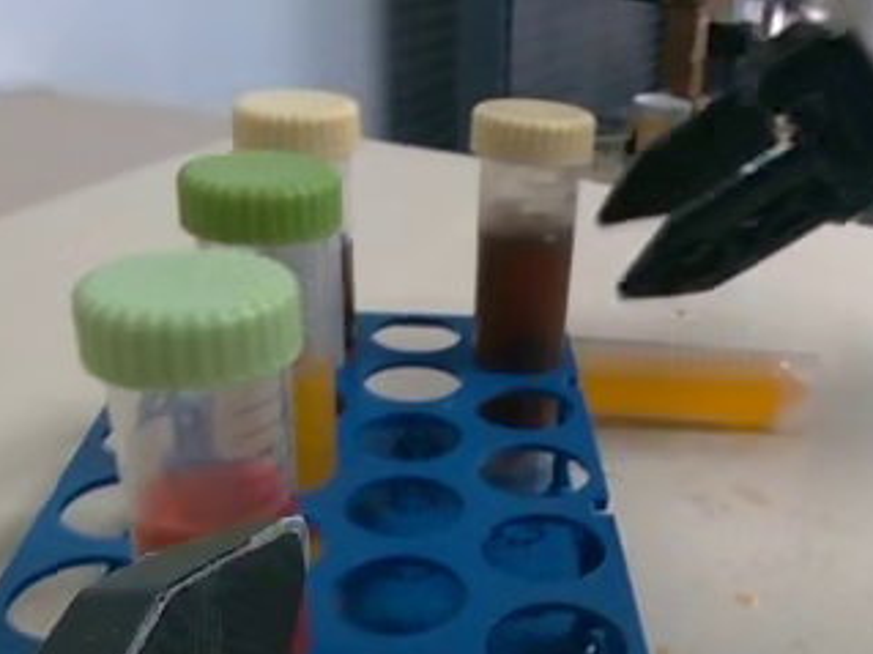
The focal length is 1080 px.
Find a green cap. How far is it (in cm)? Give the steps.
Pixel: (209, 318)
Edge pixels: (75, 318), (299, 318)
Size in pixels = 299 − 75 = 224 px
Physical size ≈ 3.3 cm
Distance = focal length × physical size / size in pixels = 1080 × 3.3 / 224 = 15.9 cm
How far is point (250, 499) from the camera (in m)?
0.18
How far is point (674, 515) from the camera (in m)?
0.34
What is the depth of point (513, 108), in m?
0.30
